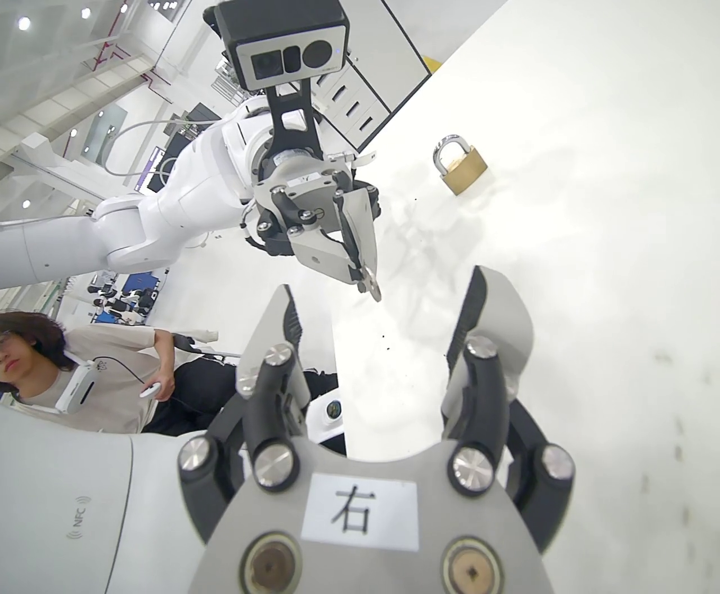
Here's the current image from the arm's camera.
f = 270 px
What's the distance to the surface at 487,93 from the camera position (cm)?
about 33 cm
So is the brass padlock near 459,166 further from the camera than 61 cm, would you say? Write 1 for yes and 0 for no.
0
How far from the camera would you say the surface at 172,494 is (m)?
about 0.27 m
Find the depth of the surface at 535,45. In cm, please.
about 30 cm
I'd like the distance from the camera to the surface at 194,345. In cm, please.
about 134 cm
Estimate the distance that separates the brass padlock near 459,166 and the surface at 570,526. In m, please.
about 0.30 m
